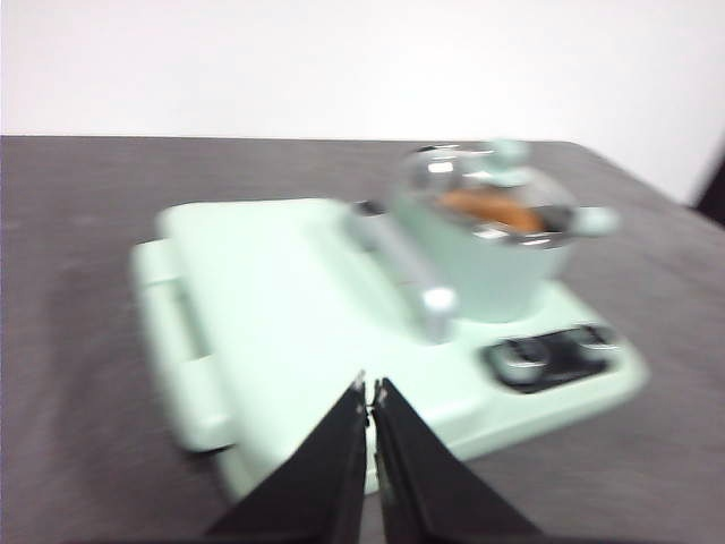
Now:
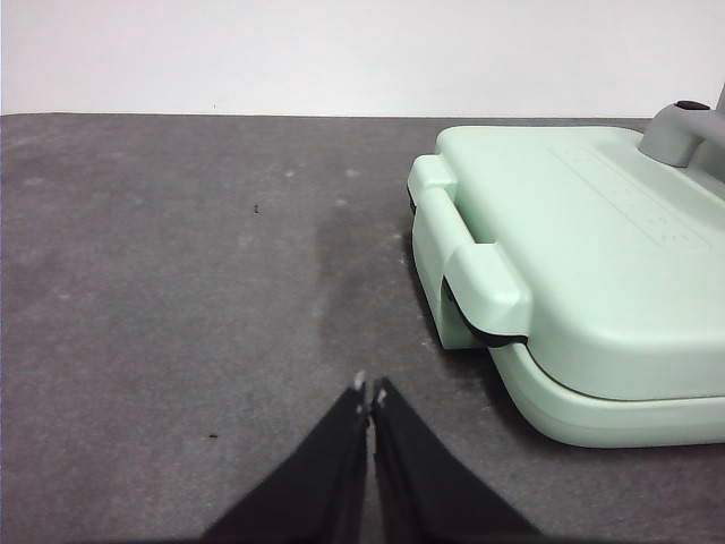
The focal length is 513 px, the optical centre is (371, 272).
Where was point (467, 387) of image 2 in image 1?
[198, 467]
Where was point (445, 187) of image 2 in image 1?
[167, 284]
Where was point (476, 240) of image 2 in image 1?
[196, 348]
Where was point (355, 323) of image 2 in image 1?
[90, 418]
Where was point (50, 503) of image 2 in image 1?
out of view
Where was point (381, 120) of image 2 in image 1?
[119, 141]
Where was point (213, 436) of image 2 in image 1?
out of view
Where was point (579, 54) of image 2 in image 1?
[314, 82]
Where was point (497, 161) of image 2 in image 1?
[219, 253]
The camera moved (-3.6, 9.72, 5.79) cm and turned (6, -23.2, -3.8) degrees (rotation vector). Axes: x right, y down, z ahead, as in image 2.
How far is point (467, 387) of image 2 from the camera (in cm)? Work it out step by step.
Same point in image 1: (198, 467)
Lens distortion: small
With the camera's turn undone = (198, 467) rotated by (-6, 23.2, 3.8) degrees = (395, 514)
Shift in y = 514 - 387 = 127 px
Pixels from centre = 514 - 272 = 242 px
Depth = (focal length · move down - pixels from centre · move ahead) / shift = (513 · 9.72 - 242 · 5.79) / 127 = (4986.36 - 1401.18) / 127 = 3585.18 / 127 = 28.2 cm
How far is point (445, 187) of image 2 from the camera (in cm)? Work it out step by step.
Same point in image 1: (167, 284)
Lens distortion: small
With the camera's turn undone = (167, 284) rotated by (-6, 23.2, 3.8) degrees = (382, 330)
Shift in y = 330 - 187 = 143 px
Pixels from centre = 330 - 272 = 58 px
Depth = (focal length · move down - pixels from centre · move ahead) / shift = (513 · 9.72 - 58 · 5.79) / 143 = (4986.36 - 335.82) / 143 = 4650.54 / 143 = 32.5 cm
